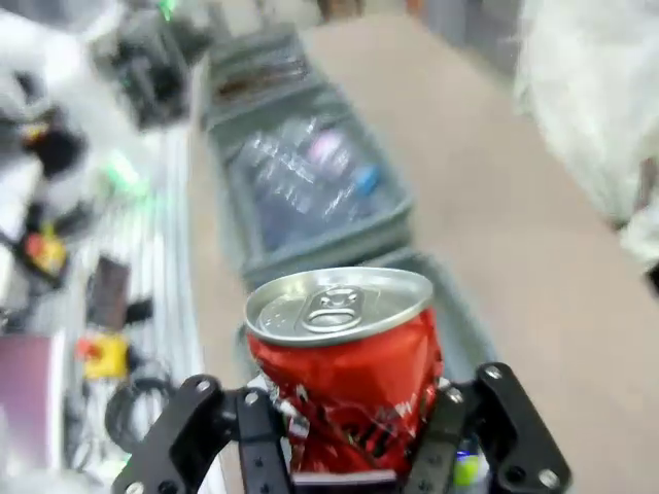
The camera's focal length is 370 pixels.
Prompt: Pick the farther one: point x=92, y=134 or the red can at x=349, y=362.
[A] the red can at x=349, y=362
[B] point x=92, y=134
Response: B

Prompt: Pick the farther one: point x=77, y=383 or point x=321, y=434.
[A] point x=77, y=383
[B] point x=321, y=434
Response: A

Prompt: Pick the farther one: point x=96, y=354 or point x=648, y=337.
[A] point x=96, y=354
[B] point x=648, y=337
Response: A

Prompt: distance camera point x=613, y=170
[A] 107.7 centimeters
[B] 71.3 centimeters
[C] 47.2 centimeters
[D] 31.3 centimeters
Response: C

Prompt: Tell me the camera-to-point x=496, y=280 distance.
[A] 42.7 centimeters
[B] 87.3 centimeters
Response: A

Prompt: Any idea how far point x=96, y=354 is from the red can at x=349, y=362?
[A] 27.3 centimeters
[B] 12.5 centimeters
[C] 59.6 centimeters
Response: C

